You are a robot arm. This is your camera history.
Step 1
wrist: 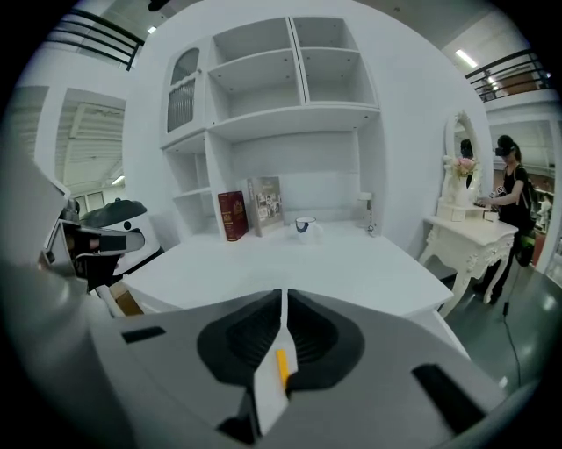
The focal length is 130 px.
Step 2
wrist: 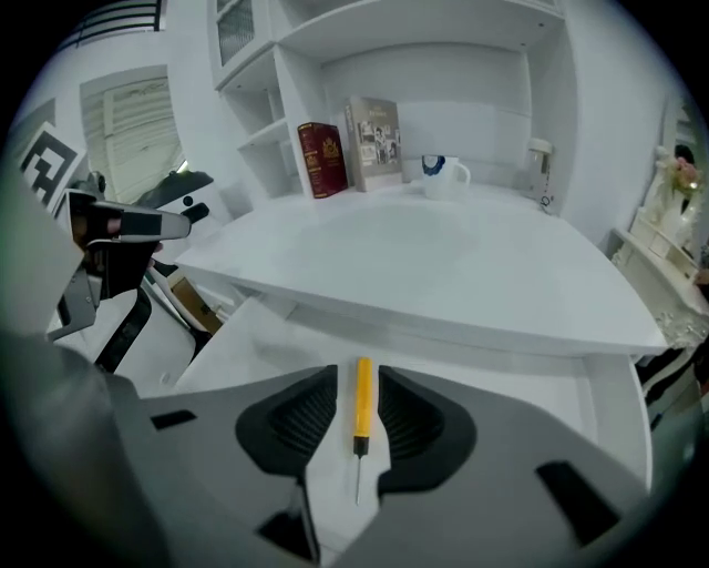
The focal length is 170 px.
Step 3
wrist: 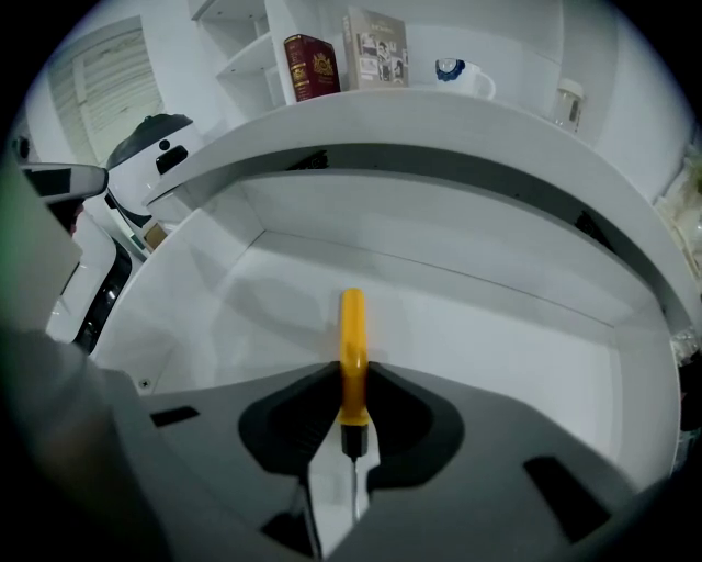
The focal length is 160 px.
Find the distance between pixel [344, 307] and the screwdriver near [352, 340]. 2.6 centimetres
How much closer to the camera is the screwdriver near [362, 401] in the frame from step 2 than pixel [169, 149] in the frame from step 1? 31.3 centimetres
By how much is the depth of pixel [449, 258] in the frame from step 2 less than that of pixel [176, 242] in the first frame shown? 80.8 centimetres
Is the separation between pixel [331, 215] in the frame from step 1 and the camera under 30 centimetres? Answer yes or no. no
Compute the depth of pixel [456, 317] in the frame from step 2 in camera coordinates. 10.7 centimetres
